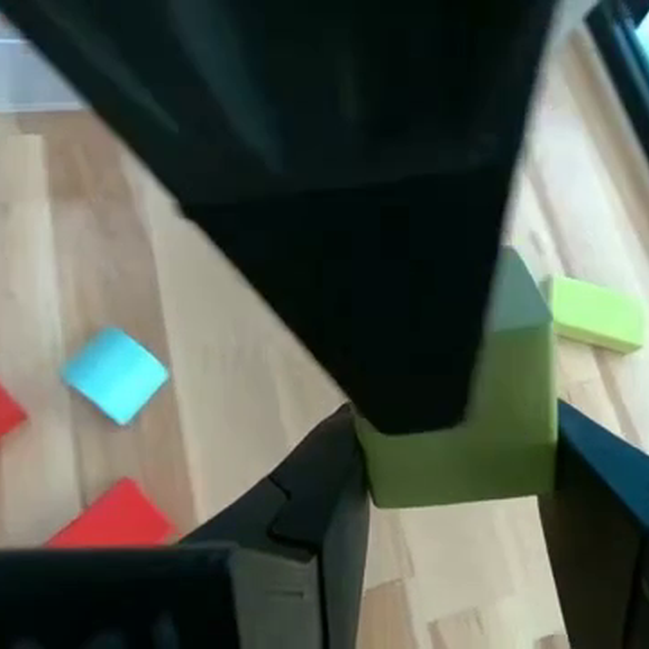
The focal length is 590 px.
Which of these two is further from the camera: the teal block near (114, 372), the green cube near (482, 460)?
The teal block.
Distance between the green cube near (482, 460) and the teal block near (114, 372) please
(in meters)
0.205 meters.
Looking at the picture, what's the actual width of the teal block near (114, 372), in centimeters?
3.4 centimeters.
